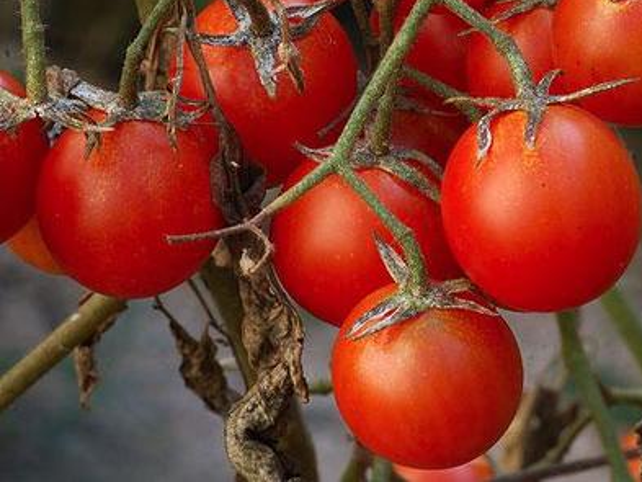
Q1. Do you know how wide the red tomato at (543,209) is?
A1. 28 millimetres.

